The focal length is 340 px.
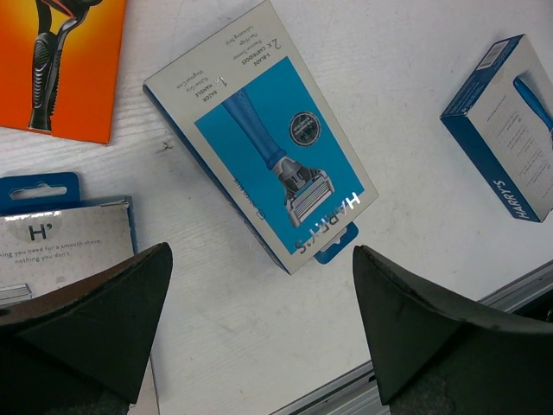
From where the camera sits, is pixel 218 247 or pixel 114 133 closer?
pixel 114 133

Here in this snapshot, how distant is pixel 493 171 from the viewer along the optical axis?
1.259 feet

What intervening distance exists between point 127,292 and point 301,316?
267 mm

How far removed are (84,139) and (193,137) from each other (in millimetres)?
73

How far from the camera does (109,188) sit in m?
0.262

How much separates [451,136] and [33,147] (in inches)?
15.64

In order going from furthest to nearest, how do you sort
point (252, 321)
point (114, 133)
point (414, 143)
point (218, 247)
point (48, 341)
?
point (414, 143), point (252, 321), point (218, 247), point (114, 133), point (48, 341)

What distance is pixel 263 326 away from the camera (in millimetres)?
333

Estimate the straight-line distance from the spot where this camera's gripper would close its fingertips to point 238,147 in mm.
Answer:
129

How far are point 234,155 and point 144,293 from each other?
0.158 metres

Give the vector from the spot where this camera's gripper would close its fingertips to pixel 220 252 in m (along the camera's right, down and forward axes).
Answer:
(-0.043, 0.019, 0.154)

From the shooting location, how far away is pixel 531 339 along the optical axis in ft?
0.153

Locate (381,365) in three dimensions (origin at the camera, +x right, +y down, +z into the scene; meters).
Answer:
(0.035, 0.050, 0.111)

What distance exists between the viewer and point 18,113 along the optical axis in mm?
214

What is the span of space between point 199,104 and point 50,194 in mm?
123

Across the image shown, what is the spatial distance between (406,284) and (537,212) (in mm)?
408

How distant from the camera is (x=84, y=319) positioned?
0.265 feet

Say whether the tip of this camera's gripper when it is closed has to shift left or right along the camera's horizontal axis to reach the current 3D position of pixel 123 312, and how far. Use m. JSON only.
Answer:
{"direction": "left", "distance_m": 0.040}

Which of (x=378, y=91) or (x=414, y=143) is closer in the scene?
(x=378, y=91)

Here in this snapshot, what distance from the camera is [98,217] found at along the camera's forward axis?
0.232 m

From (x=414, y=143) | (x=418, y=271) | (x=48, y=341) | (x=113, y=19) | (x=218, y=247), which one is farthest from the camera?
(x=418, y=271)

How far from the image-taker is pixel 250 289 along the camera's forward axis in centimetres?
32.1

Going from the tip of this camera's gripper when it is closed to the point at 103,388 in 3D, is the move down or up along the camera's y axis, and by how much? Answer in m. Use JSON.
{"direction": "down", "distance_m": 0.031}

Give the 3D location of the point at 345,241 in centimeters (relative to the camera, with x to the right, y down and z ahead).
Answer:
(6.7, 2.9, 32.2)

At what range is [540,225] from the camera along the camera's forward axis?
1.521 ft

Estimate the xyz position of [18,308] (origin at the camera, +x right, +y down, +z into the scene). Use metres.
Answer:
(-0.060, 0.023, 0.079)

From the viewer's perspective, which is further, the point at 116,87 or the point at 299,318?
the point at 299,318
